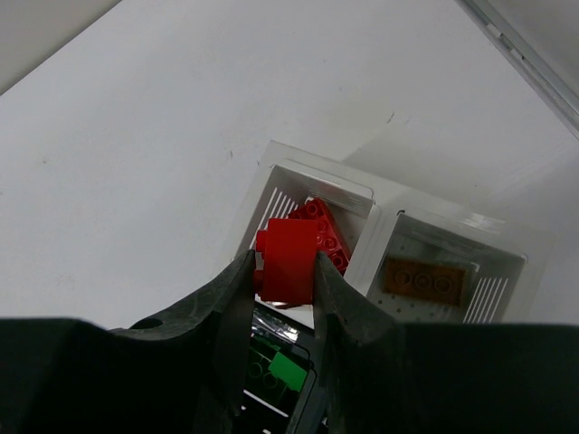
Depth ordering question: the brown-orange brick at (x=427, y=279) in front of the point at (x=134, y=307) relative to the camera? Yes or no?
yes
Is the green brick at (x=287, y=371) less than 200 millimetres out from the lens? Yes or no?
no
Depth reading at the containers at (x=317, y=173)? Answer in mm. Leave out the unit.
239
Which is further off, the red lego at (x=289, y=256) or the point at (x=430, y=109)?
point at (x=430, y=109)
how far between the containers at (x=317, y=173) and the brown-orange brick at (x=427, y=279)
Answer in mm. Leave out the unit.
141
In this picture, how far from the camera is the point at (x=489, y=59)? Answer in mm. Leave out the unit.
349
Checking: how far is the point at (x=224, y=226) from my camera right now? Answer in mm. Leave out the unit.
392
